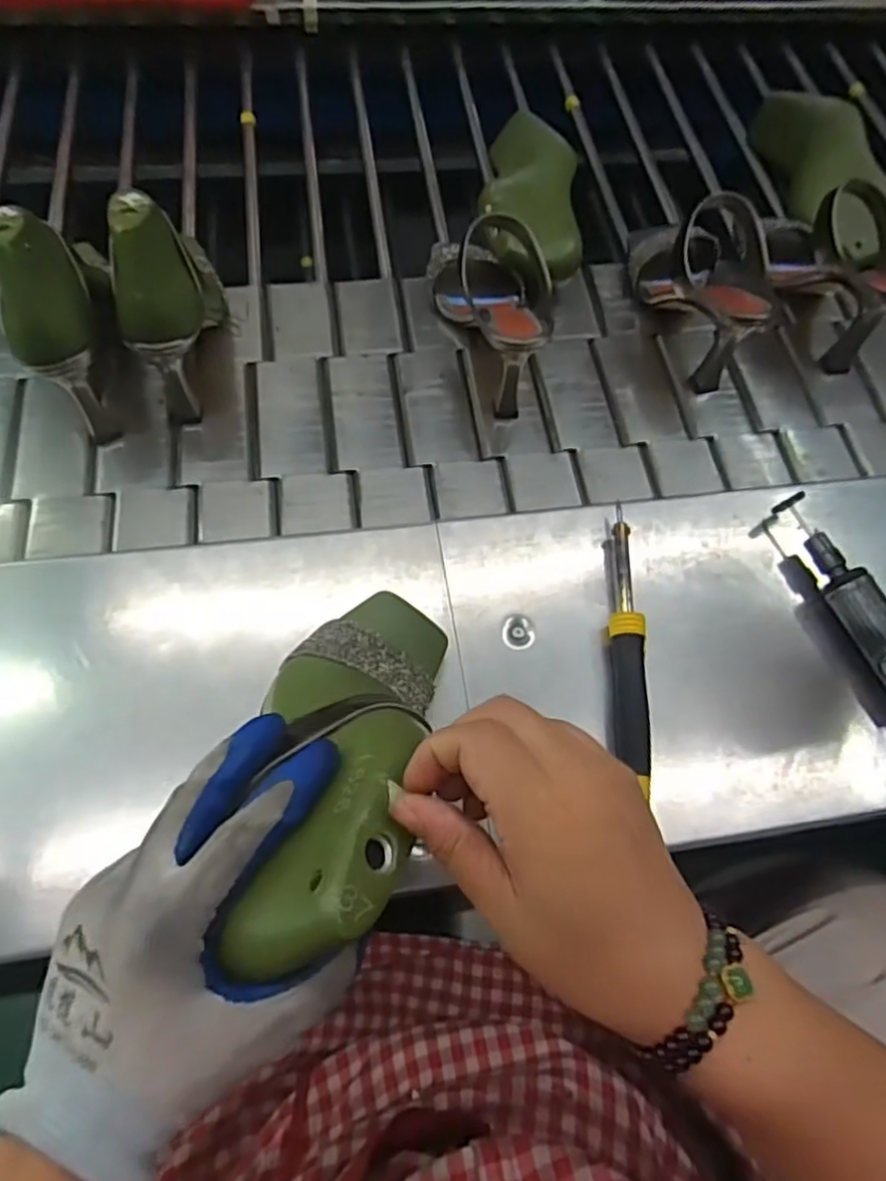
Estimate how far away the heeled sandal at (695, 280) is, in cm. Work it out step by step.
Edges: (633, 246), (718, 389)
Physical span ~ 15.6 cm
Span in pixels = sqrt((718 - 633)**2 + (389 - 246)**2) = 166 px
Focal length ~ 680 px
Depth = focal length * physical span / span in pixels = 680 * 15.6 / 166 = 63.9 cm
